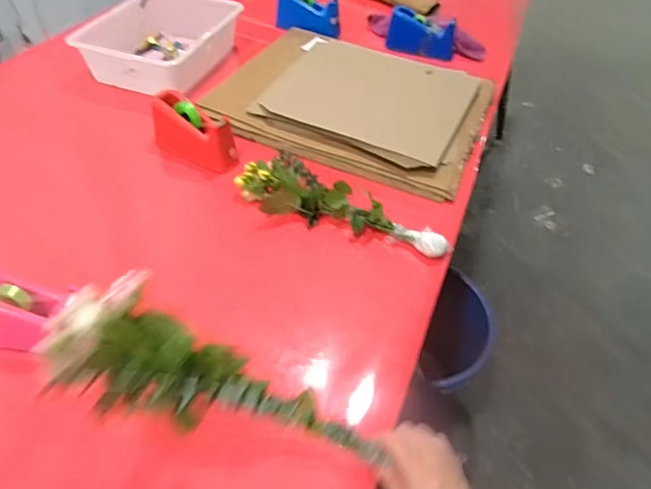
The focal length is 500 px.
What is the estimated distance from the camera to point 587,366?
5.088 ft

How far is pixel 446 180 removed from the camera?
1.049 m

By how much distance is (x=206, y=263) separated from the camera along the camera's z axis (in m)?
0.856

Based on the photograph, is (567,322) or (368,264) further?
(567,322)

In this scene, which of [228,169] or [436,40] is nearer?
[228,169]

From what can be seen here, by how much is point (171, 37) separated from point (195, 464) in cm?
124.2

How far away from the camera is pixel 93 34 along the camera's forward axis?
131.0cm

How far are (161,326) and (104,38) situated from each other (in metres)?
1.149

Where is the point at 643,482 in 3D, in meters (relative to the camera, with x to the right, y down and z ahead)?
(0.874, 0.656, 1.362)

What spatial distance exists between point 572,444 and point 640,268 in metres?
0.791

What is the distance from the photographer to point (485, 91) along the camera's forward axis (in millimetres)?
1298

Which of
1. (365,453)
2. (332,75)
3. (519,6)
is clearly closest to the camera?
(365,453)

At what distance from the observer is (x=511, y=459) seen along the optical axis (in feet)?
4.710

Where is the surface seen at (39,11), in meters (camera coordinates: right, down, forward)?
(-1.253, -1.024, 2.171)

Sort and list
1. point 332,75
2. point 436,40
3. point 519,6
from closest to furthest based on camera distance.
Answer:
point 332,75 < point 436,40 < point 519,6

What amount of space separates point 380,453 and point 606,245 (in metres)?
1.852

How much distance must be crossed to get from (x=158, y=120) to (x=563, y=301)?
1.378 meters

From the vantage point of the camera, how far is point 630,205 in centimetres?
195.6

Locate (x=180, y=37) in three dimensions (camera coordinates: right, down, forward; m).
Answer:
(-0.425, -0.610, 1.456)

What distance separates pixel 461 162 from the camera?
1.101 m

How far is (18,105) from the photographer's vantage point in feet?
4.255

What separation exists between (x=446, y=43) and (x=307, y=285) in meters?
0.974

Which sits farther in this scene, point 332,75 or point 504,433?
point 504,433
